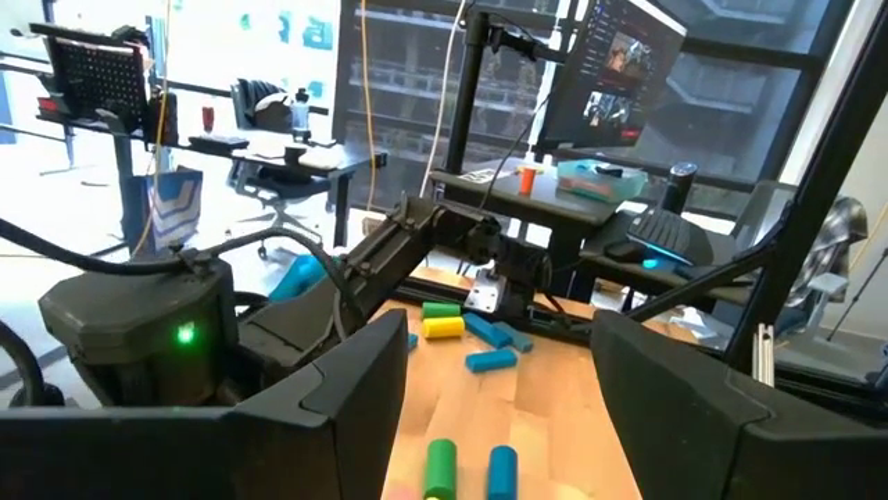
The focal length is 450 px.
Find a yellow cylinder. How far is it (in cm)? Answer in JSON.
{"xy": [439, 327], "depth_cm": 69.1}
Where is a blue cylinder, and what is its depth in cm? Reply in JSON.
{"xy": [504, 457], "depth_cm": 45.3}
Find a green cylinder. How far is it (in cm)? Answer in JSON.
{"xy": [441, 471], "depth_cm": 42.7}
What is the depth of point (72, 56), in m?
2.034
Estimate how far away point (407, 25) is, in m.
3.227
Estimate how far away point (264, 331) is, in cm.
32.2
